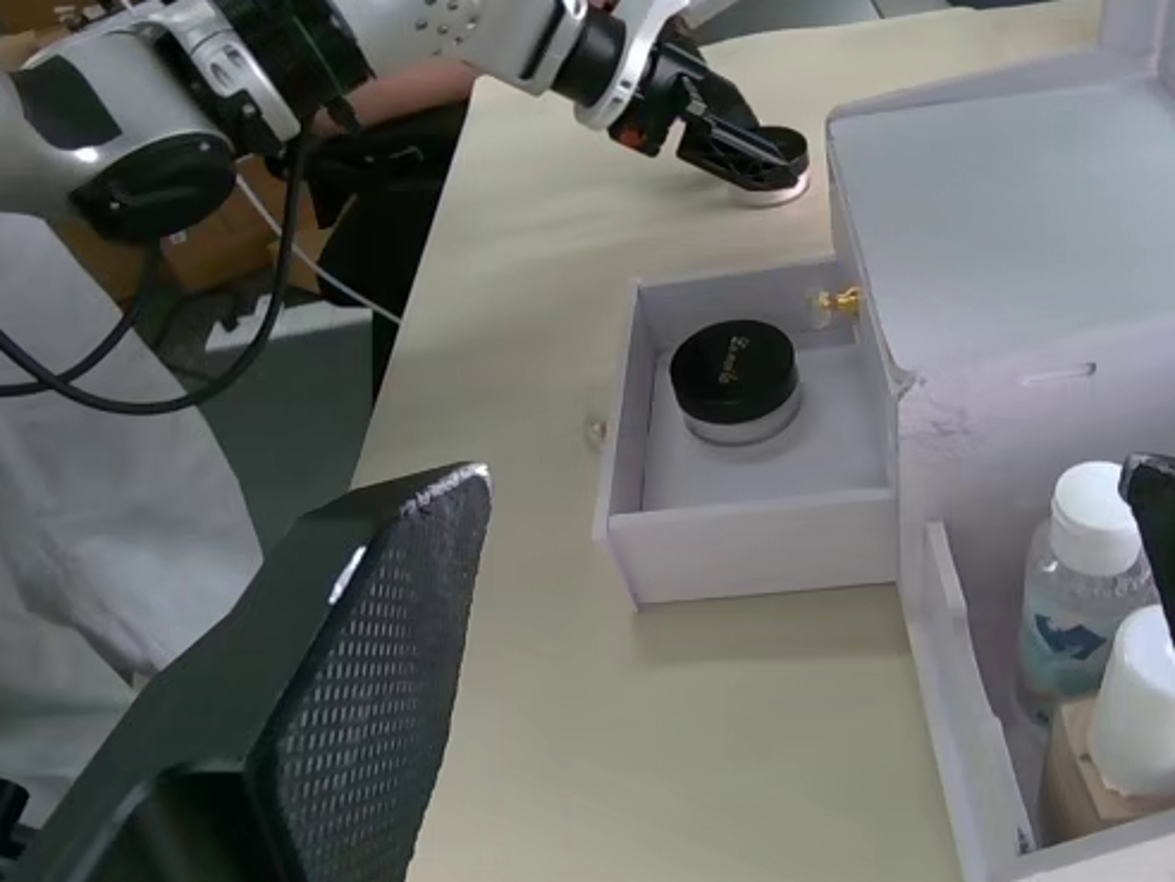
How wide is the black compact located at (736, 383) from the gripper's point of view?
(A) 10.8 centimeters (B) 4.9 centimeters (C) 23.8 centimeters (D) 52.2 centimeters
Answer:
B
